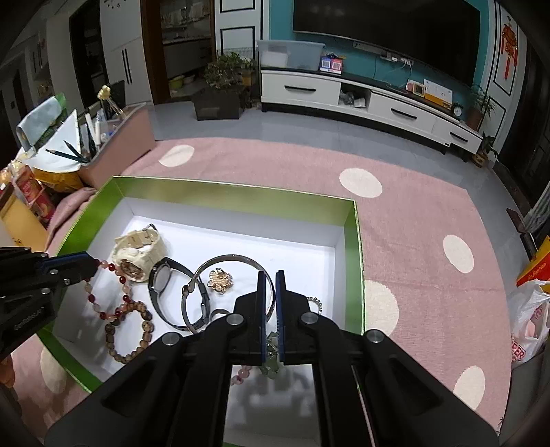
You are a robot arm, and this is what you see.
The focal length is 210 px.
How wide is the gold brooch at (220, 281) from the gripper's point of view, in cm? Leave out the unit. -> 2.3
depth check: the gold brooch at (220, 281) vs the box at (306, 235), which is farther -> box
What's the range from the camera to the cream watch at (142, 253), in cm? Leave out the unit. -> 17.6
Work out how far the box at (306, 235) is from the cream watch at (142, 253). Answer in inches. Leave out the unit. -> 6.6
